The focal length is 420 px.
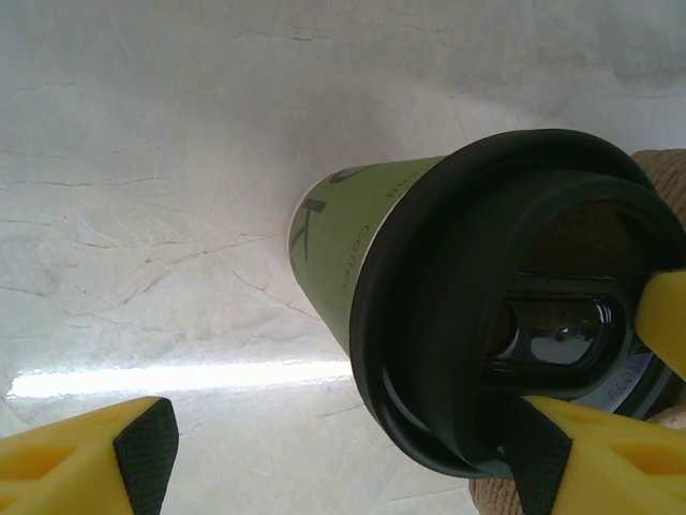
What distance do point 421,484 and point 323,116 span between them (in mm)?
224

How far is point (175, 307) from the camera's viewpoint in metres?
0.177

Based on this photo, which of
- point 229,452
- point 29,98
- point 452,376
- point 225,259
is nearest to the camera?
point 452,376

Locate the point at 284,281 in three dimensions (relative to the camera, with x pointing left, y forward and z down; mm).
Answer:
(24, 194, 10)

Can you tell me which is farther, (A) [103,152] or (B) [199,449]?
(B) [199,449]

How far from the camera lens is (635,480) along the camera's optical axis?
0.057 metres

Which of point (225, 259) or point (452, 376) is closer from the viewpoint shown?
point (452, 376)

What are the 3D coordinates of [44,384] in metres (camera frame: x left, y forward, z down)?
(0.115, 0.163, 0.049)

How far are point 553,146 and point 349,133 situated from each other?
11.0cm

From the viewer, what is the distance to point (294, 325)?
0.201 m

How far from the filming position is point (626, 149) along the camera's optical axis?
26.8 cm

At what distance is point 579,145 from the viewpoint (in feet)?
0.314

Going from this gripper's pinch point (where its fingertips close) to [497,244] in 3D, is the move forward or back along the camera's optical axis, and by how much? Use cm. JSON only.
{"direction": "back", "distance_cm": 1.7}

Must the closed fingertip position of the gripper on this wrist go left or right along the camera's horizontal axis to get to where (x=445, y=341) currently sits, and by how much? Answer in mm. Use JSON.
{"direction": "right", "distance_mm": 19}

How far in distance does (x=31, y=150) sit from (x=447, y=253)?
5.78 inches

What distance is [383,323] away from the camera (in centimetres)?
8.9

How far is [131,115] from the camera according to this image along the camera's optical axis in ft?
0.508

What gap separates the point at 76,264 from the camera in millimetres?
158

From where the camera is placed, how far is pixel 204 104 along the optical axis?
0.164 m

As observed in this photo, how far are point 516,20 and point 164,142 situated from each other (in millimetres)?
183

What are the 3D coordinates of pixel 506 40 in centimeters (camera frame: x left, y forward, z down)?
(-8.6, 21.2, -11.1)

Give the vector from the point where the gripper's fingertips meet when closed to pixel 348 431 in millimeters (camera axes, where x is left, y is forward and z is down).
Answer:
(-6, 135, 59)

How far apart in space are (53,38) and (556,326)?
7.02 inches

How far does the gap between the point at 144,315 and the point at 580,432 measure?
0.158 meters

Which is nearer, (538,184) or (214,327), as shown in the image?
(538,184)

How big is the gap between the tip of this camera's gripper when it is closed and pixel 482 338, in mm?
38

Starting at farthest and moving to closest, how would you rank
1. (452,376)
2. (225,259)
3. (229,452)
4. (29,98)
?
(229,452) > (225,259) > (29,98) > (452,376)
